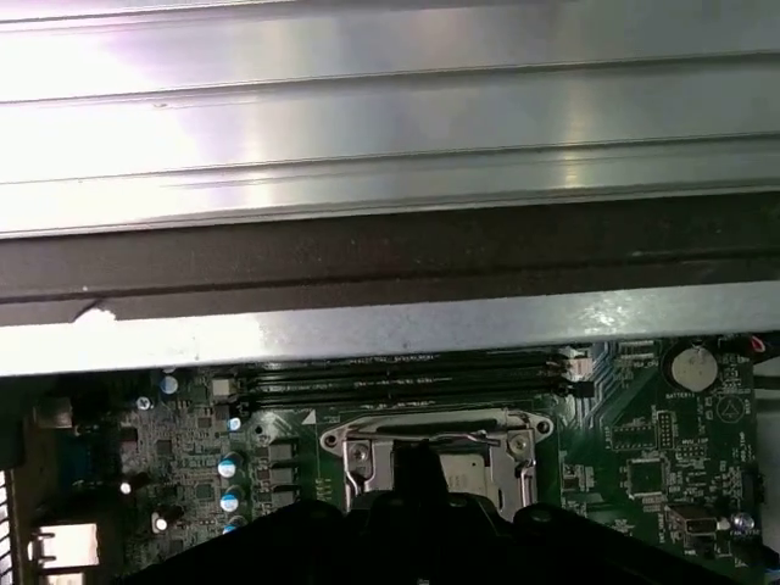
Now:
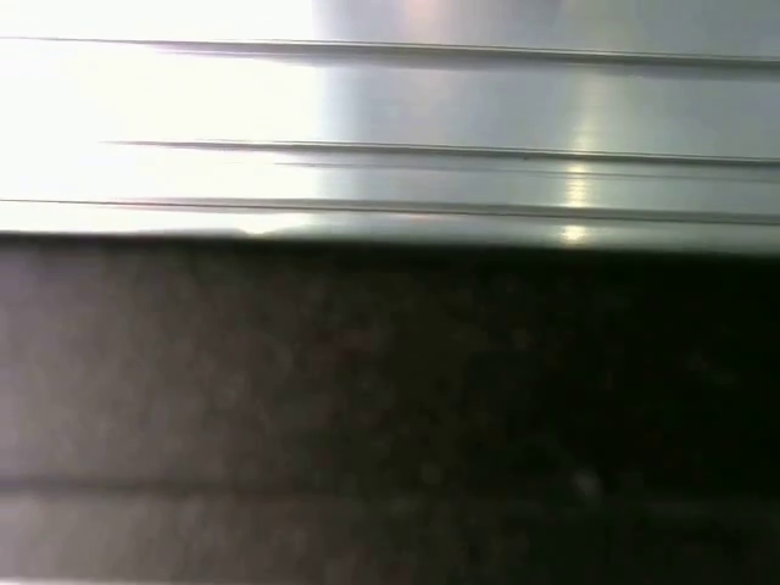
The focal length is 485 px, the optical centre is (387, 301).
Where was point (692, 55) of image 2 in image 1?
[669, 58]
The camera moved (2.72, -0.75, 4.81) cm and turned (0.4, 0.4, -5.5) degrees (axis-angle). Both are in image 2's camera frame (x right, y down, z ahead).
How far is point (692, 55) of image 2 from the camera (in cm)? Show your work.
In image 1: (669, 58)
Lens distortion: small
Corrected for the turn = (669, 58) rotated by (-0.4, -0.4, 5.5) degrees = (685, 91)
Disparity in y = 91 - 55 = 36 px
Pixels from centre = 91 - 301 = -210 px
Depth = (focal length × move down - pixels from centre × move ahead) / disparity = (485 × (-0.75) - (-210) × 4.81) / 36 = (-363.75 - (-1010.1)) / 36 = 646.35 / 36 = 18.0 cm
